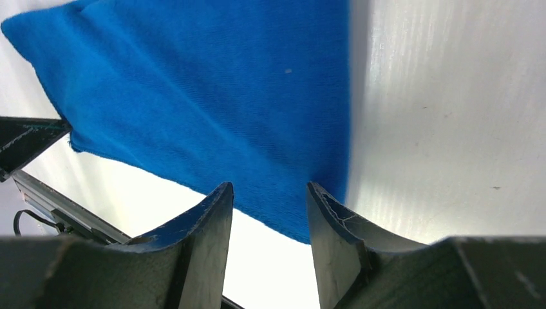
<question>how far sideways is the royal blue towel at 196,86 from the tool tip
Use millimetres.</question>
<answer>48 mm left</answer>
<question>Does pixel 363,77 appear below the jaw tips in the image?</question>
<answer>no</answer>
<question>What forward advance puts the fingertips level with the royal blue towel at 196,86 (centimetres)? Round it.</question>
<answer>about 7 cm</answer>
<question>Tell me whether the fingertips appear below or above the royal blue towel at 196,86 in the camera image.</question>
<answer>below</answer>
